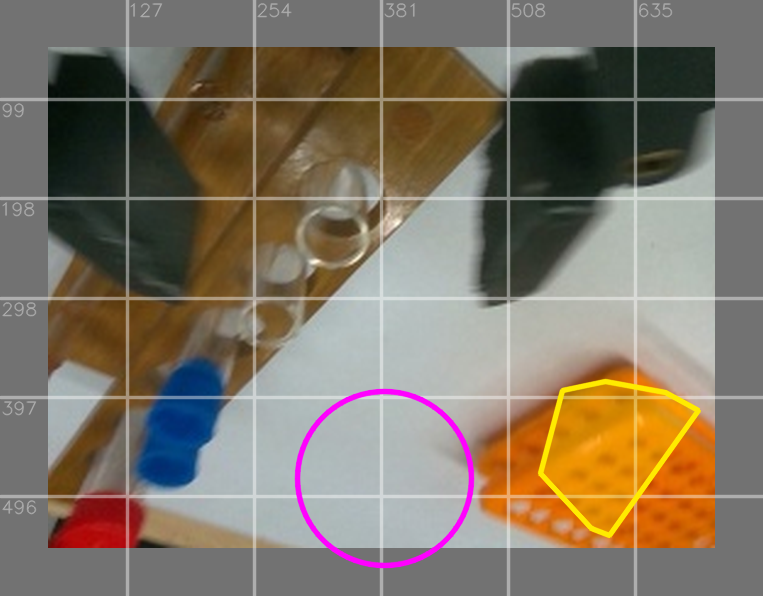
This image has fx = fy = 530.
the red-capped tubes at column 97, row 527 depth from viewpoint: 0.151 m
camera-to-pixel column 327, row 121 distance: 0.121 m
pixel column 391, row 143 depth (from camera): 0.125 m
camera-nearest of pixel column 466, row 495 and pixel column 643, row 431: Pixel column 643, row 431
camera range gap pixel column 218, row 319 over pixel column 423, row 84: 0.037 m
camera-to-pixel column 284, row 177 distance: 0.131 m
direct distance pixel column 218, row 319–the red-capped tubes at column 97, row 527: 0.068 m
